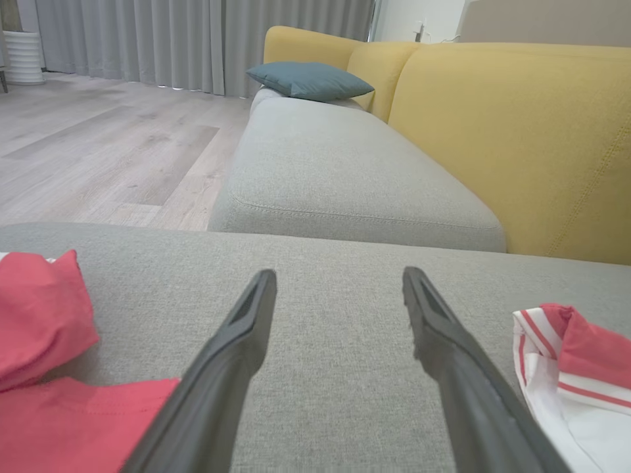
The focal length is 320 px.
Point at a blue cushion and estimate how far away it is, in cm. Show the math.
Pixel: (312, 81)
Edge pixels: (255, 80), (366, 83)
Span in pixels = √((366 - 255)² + (83 - 80)²) = 111 px
Physical span ≈ 56.1 cm
Distance from the camera = focal length · physical span / span in pixels = 320 · 56.1 / 111 = 161.7 cm
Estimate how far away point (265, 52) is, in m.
2.470
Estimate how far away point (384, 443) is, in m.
0.176
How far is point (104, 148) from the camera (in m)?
1.480
